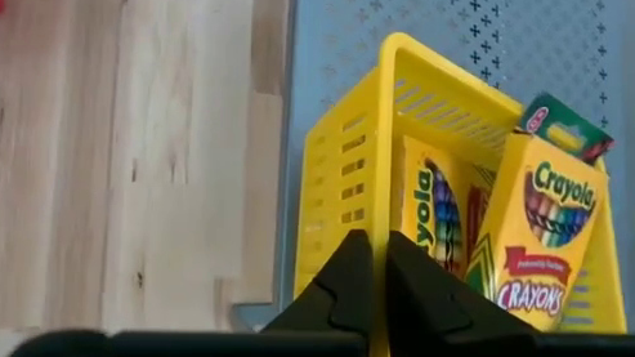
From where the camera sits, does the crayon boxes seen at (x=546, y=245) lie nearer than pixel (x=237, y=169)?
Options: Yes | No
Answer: Yes
